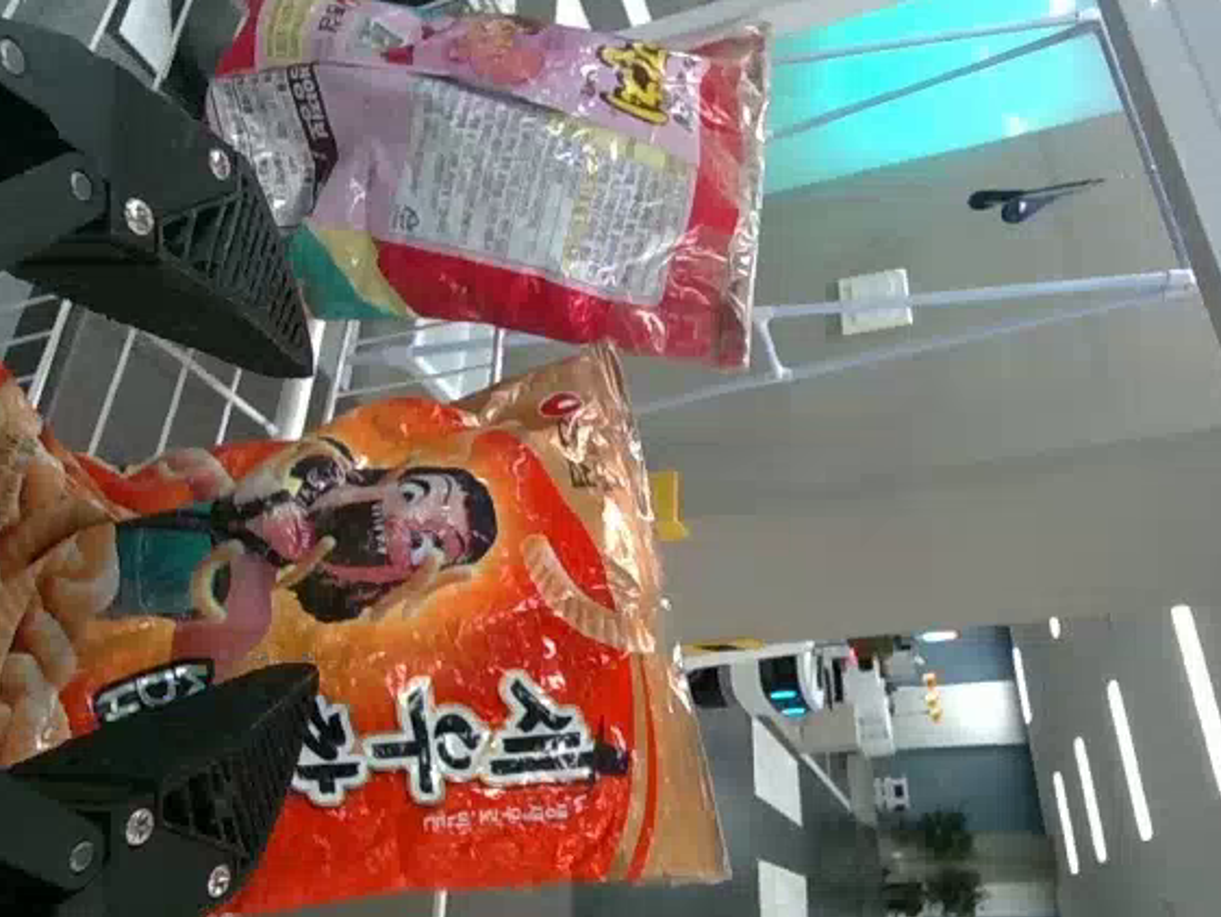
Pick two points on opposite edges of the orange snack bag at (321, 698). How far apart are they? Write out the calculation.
Real size ~ 12.6 cm
Edge pixels: (319, 432), (323, 901)
Size in the image = sqrt((323 - 319)**2 + (901 - 432)**2) = 469 px
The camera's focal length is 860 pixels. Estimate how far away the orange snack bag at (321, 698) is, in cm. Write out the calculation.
Distance from the camera = focal length * real size / size in the image = 860 * 12.6 / 469 = 23.1 cm
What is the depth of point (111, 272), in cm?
12.5
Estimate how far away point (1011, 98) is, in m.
1.501
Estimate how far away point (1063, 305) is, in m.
1.161
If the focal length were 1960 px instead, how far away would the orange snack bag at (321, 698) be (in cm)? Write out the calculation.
Distance from the camera = focal length * real size / size in the image = 1960 * 12.6 / 469 = 52.7 cm
